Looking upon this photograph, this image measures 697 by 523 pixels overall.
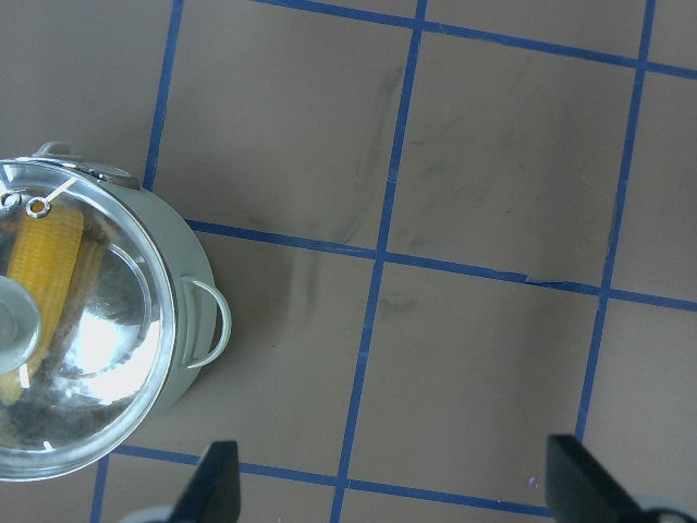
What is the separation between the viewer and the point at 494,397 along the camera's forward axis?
0.52 m

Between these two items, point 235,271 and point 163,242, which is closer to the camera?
point 163,242

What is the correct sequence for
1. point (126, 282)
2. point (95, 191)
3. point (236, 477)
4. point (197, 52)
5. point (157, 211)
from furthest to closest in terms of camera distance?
point (197, 52), point (126, 282), point (157, 211), point (95, 191), point (236, 477)

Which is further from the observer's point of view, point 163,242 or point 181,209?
point 181,209

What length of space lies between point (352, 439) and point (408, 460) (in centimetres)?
6.3

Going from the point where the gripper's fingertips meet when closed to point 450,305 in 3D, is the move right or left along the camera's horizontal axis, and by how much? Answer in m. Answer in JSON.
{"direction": "right", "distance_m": 0.087}

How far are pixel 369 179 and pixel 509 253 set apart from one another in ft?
0.53

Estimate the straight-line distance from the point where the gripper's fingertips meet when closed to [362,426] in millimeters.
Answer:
377

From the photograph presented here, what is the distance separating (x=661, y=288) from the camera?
524 millimetres

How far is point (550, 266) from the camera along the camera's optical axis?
52.0 centimetres

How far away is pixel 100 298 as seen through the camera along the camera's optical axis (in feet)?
1.51

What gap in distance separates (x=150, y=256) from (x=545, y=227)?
378 millimetres

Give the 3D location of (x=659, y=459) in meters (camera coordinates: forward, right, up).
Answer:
(0.528, 0.321, -0.212)

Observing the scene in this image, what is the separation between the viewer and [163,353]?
38.6cm

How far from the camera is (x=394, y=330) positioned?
20.39 inches

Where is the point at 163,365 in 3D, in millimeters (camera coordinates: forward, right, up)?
(384, -146, -82)

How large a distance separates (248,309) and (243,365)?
0.188ft

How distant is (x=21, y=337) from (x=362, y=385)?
0.997 ft

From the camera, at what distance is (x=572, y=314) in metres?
0.52

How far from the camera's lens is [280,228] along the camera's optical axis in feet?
1.68

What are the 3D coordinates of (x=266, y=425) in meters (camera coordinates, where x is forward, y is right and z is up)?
(0.517, -0.091, -0.172)

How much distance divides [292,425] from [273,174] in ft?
0.84

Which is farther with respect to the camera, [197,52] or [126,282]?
[197,52]

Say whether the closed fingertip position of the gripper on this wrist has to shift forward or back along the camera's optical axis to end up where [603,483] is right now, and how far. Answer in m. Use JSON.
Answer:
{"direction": "back", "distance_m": 0.044}

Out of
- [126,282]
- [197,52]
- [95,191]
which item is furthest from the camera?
[197,52]

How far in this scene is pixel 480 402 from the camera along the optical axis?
20.56 inches

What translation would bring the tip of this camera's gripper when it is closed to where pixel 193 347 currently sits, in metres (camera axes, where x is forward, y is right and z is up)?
(0.249, -0.142, -0.012)
